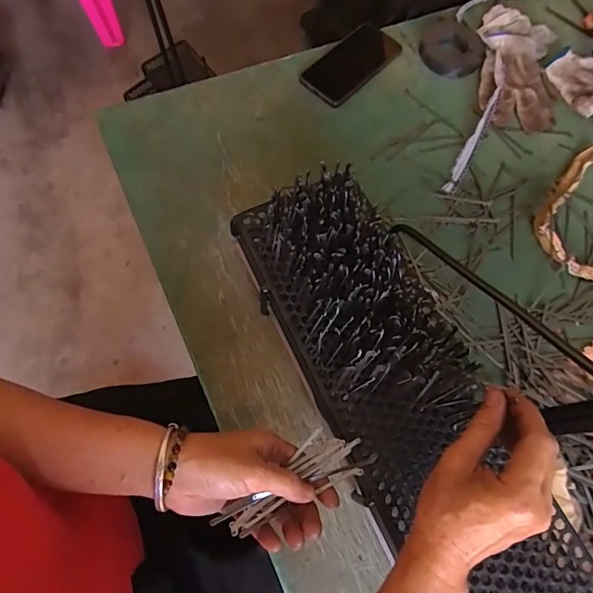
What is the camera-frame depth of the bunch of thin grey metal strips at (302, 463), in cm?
35.7
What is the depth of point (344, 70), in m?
0.639
